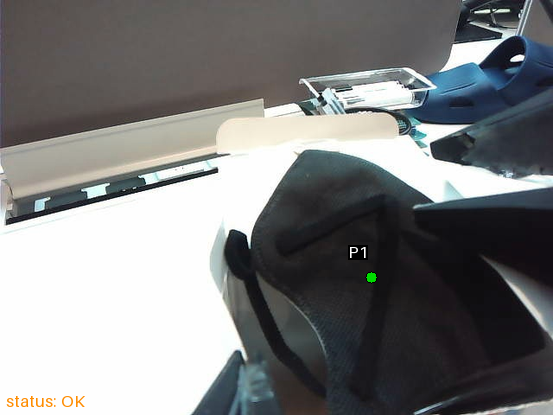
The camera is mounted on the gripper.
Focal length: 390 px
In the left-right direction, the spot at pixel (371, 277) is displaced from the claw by 1.7 in right.
